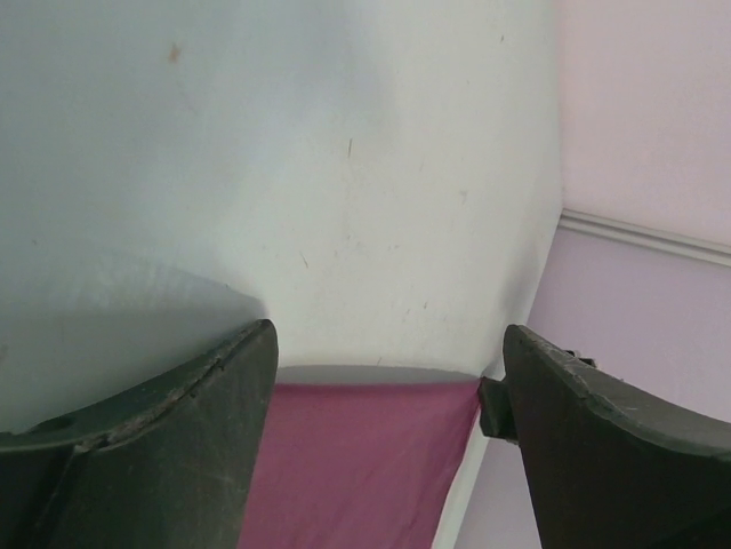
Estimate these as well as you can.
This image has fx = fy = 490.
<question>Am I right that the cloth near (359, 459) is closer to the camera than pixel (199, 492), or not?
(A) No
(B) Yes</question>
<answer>(A) No</answer>
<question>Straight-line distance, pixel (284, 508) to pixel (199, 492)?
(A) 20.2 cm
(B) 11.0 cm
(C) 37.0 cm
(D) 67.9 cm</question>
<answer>(B) 11.0 cm</answer>
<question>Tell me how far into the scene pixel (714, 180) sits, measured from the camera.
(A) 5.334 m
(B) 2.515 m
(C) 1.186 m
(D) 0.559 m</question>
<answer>(D) 0.559 m</answer>
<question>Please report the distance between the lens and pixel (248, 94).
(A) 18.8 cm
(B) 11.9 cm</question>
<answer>(B) 11.9 cm</answer>
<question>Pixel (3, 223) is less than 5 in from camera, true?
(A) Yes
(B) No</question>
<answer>(A) Yes</answer>
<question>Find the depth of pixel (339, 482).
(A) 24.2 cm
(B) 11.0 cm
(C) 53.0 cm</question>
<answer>(A) 24.2 cm</answer>
